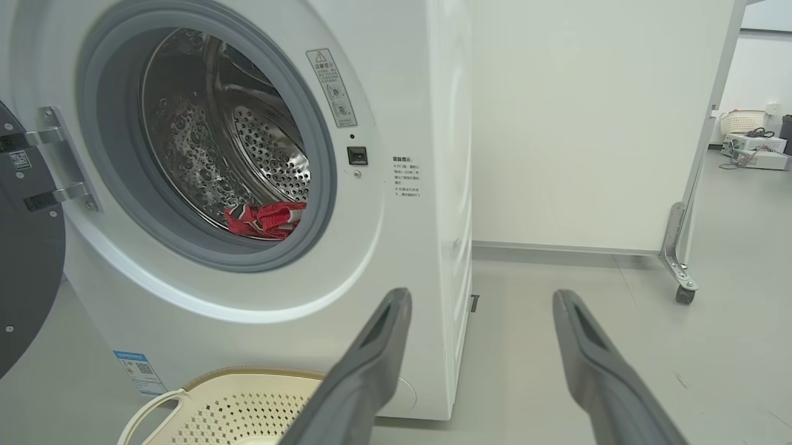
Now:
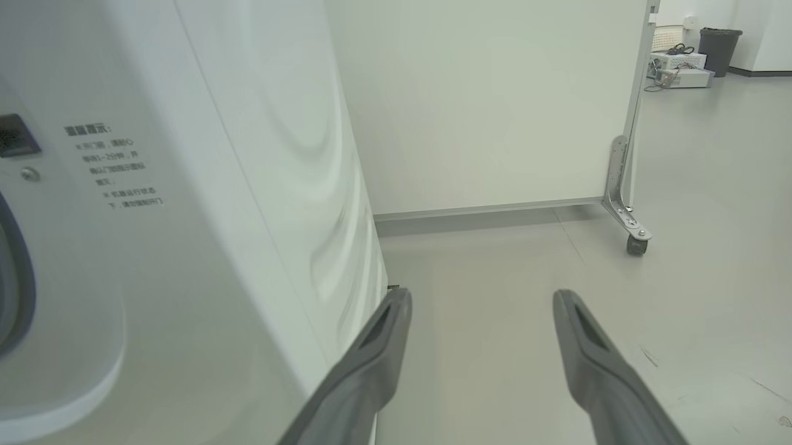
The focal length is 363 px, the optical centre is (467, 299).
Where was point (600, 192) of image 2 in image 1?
[657, 247]
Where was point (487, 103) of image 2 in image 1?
[571, 165]
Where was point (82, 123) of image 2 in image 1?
[401, 156]
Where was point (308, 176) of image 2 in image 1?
[457, 198]
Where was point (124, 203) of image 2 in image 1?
[402, 193]
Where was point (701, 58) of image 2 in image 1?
[781, 142]
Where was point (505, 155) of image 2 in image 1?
[580, 206]
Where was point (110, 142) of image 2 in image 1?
[409, 166]
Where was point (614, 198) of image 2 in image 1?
[670, 253]
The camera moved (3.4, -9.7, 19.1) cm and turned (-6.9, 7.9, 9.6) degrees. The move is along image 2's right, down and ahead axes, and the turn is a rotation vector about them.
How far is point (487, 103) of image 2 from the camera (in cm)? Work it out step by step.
Same point in image 1: (571, 165)
Lens distortion: small
Corrected for the turn = (571, 165) rotated by (6.9, -7.9, -9.6) degrees = (495, 105)
Disparity in x = 495 - 487 = 8 px, too small to triangulate
Depth by eye ≈ 80.8 cm
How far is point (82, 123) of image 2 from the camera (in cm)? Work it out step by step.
Same point in image 1: (401, 156)
Lens distortion: too large to triangulate
Depth by eye ≈ 16.6 cm
